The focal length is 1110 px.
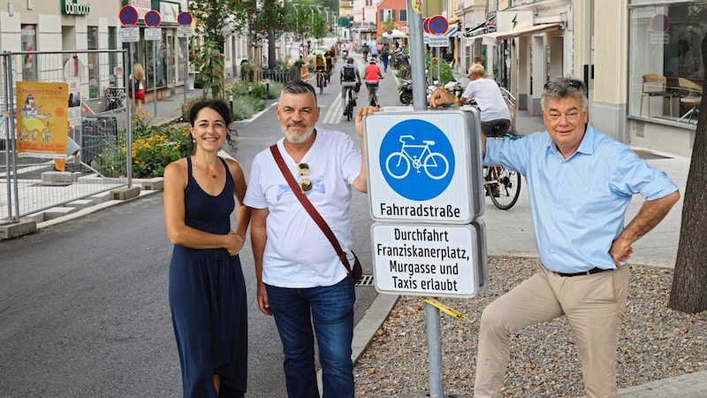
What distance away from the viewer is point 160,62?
145ft

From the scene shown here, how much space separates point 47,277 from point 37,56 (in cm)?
433

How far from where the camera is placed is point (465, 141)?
14.1 feet

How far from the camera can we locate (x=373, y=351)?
7.31m

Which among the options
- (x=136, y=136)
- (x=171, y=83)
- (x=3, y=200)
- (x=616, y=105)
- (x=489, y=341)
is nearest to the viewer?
(x=489, y=341)

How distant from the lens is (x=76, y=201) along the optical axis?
51.0 feet

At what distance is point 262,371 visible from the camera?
7027 millimetres

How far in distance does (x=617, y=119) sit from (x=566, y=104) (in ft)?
62.3

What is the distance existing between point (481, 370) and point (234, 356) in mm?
1245

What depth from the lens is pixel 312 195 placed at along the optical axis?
5.14 metres

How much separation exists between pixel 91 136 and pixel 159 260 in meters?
5.48

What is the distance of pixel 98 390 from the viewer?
6.65 meters

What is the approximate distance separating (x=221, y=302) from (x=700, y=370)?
2868 millimetres

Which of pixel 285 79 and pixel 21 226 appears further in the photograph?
pixel 285 79

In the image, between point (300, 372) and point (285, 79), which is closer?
point (300, 372)

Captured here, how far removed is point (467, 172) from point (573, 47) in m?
25.2

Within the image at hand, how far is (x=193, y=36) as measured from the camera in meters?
35.6

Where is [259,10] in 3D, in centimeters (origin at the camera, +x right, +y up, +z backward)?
(-423, 848, -4997)

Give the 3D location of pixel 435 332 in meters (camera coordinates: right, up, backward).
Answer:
(0.34, -0.56, -4.62)

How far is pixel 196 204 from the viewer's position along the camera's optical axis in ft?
17.4

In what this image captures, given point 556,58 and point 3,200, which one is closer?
point 3,200

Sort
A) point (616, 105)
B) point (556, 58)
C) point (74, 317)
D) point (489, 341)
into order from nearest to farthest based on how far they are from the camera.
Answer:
1. point (489, 341)
2. point (74, 317)
3. point (616, 105)
4. point (556, 58)

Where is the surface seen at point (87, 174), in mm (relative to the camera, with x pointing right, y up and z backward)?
(-3985, 364, -16625)
